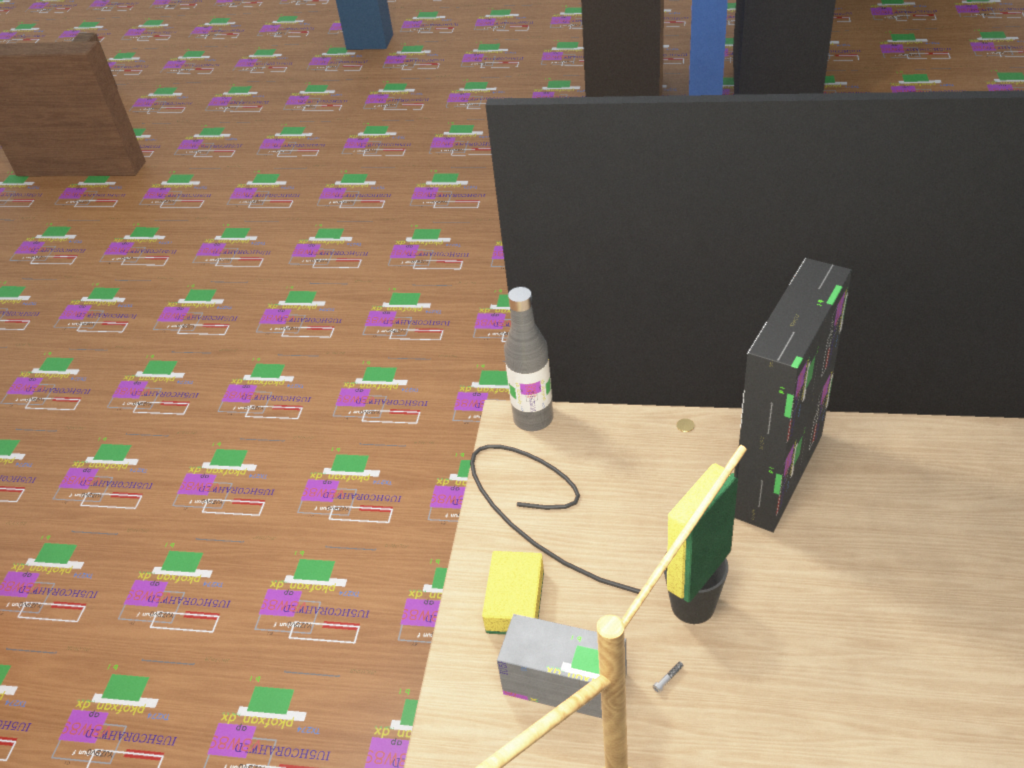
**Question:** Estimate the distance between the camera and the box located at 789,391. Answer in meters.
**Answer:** 1.11 m

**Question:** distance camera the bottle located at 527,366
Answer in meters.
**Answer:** 1.36 m

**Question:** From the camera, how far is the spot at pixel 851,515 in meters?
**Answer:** 1.30 m

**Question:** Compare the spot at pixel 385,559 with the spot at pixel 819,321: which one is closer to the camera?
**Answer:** the spot at pixel 819,321

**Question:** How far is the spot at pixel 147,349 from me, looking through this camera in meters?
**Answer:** 2.78 m

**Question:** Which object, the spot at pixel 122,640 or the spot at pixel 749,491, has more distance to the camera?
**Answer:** the spot at pixel 122,640

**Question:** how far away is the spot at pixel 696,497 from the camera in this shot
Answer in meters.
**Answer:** 0.83 m

